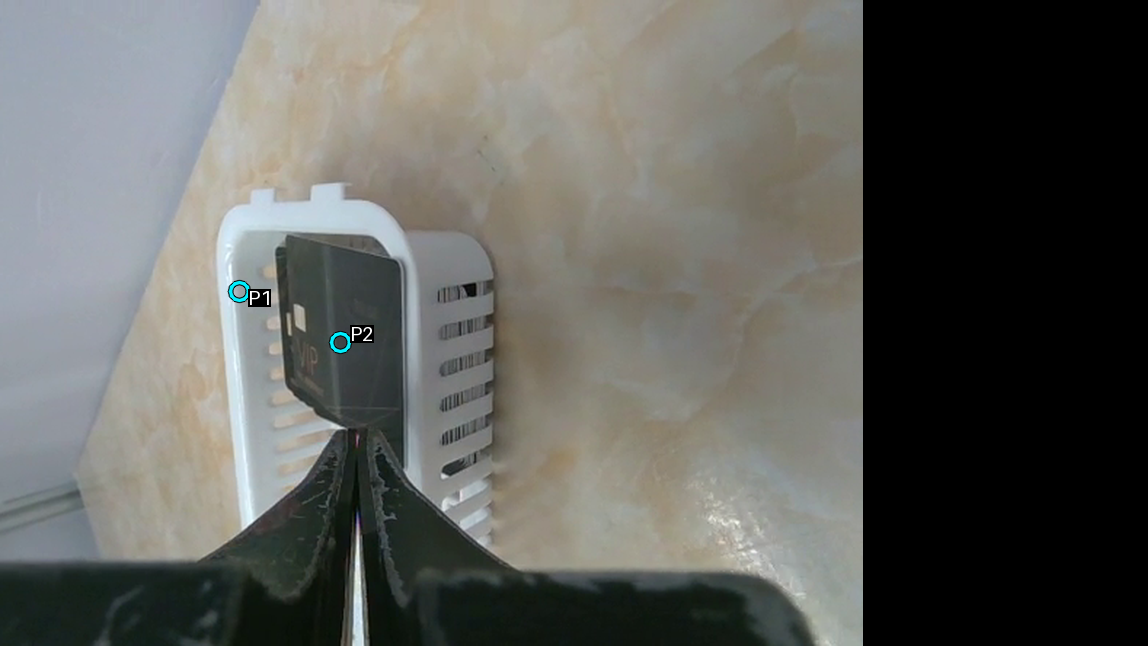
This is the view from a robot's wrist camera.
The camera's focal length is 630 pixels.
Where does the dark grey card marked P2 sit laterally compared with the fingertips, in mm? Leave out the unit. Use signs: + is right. -6
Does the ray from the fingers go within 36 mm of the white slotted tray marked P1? no
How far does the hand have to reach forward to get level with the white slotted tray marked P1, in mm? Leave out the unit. 81
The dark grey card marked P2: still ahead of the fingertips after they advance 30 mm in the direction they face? yes
